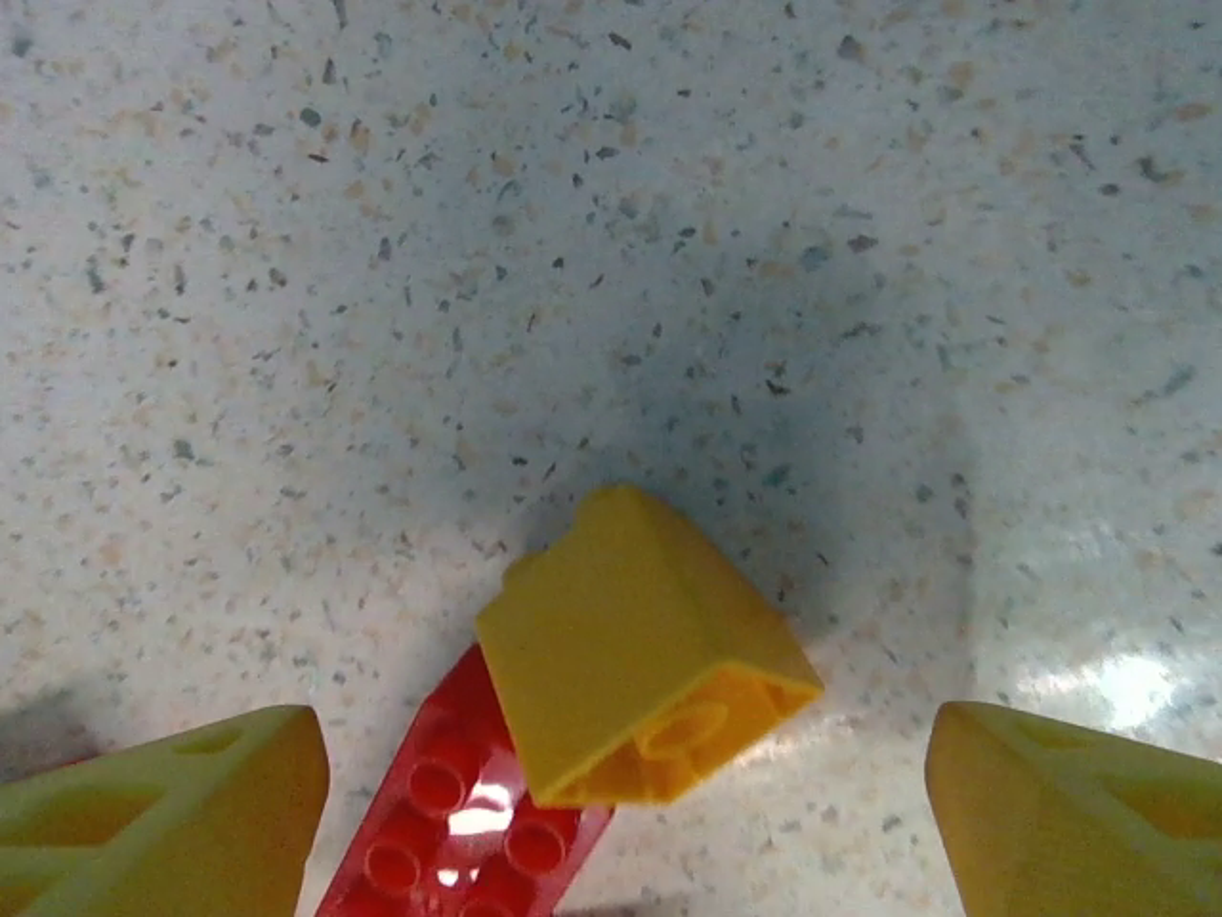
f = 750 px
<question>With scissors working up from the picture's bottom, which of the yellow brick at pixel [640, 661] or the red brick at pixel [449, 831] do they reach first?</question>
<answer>the red brick</answer>
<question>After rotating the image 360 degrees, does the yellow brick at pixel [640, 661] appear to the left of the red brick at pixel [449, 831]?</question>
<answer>no</answer>
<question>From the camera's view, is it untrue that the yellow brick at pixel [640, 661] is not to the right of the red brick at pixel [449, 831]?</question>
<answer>yes</answer>
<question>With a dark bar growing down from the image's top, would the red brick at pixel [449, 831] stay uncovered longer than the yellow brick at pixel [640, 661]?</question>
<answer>yes</answer>
